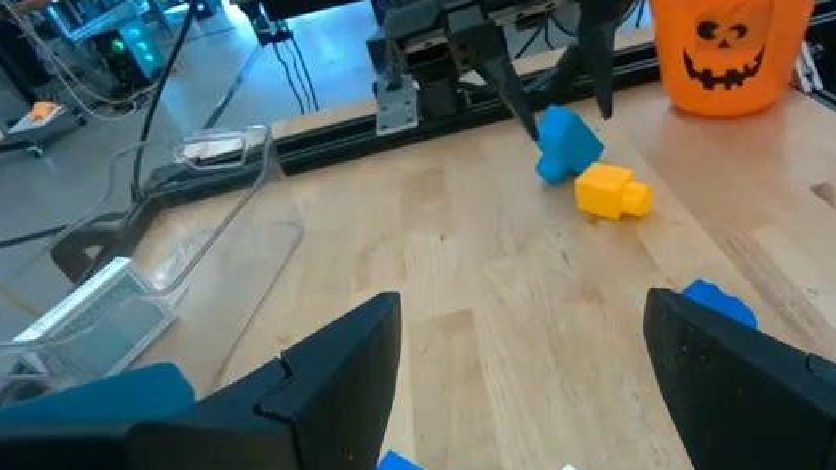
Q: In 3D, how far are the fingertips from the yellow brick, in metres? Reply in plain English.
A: Straight-line range from the fingertips to the yellow brick: 0.320 meters.
